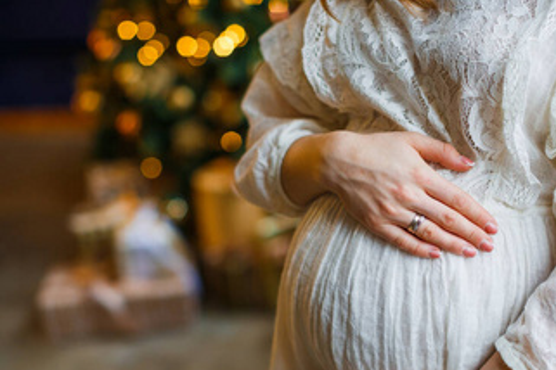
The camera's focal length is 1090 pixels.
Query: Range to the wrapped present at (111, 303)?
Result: 214.0 centimeters
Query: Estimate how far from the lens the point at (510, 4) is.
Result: 85.4 centimeters
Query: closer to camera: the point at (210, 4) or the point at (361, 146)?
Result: The point at (361, 146)
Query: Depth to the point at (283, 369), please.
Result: 102.4 centimeters
